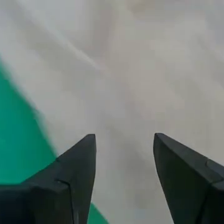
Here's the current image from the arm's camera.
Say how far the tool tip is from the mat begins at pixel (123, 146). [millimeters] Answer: Roughly 70 millimeters.
